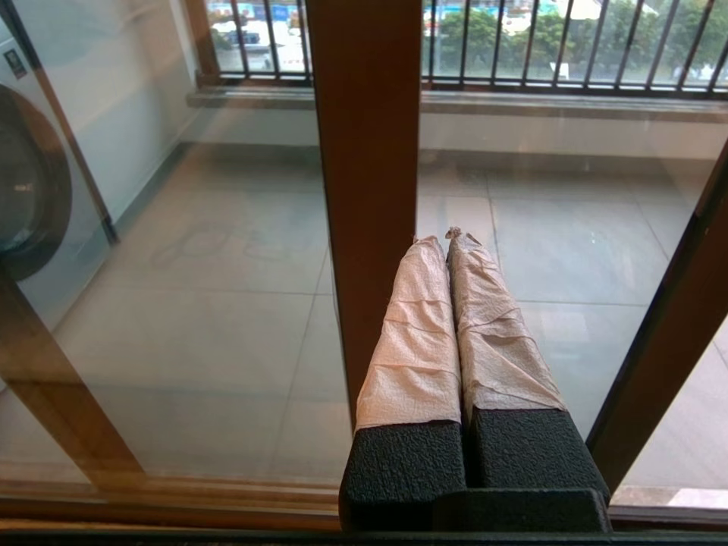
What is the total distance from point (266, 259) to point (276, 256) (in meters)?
0.012

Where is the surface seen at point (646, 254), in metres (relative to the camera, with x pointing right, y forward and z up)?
(0.340, 0.568, 0.022)

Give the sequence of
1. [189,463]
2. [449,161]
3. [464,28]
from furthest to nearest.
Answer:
[189,463]
[449,161]
[464,28]

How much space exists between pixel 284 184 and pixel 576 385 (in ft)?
1.820

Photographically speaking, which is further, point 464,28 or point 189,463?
point 189,463

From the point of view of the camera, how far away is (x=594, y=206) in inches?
21.03

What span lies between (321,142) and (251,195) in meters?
0.105

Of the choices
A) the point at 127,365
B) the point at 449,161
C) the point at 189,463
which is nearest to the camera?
the point at 449,161

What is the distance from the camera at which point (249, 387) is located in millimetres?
710

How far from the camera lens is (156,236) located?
529mm

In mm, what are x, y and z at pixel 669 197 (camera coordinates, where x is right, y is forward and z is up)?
(334, 513, 83)

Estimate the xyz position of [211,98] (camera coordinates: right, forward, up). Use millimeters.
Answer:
(-127, 423, 145)

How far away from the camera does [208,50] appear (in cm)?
39.1

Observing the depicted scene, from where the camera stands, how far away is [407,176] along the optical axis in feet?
1.413

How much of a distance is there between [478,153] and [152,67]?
0.989 feet

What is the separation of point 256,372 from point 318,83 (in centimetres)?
43.0

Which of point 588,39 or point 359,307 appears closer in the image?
point 588,39

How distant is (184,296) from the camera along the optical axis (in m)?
0.585

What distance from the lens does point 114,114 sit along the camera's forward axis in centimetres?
44.0

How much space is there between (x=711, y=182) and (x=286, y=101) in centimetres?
44.0

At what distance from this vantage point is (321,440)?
2.653 feet

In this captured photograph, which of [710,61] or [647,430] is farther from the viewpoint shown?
[647,430]

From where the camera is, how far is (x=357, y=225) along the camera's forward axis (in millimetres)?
471
